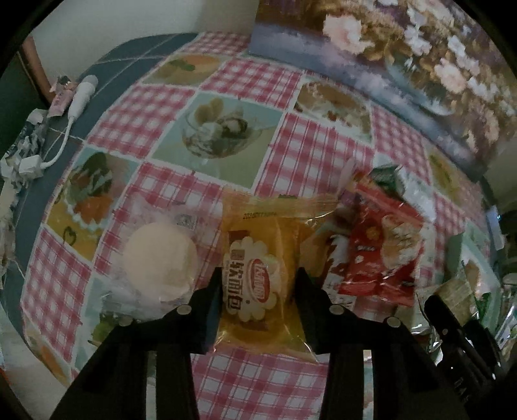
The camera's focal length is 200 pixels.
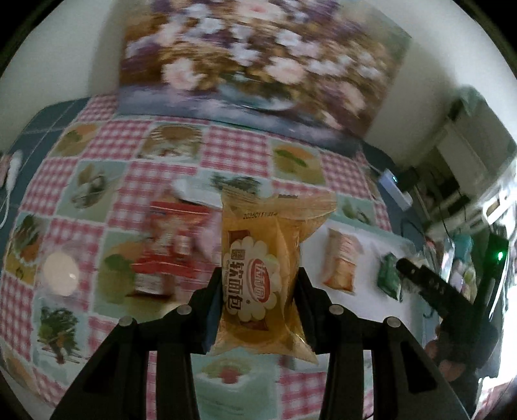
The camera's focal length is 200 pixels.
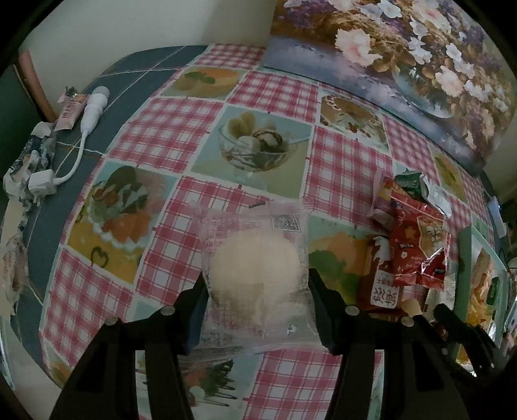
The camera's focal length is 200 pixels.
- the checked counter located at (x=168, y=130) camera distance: 208 mm
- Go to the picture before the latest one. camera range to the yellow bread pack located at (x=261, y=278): 87 mm
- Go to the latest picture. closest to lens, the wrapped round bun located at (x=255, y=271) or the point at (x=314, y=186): the wrapped round bun located at (x=255, y=271)
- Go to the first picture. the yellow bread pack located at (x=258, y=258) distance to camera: 90 mm
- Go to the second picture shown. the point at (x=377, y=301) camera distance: 273 mm
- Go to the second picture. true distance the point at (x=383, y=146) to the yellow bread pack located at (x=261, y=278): 676 mm
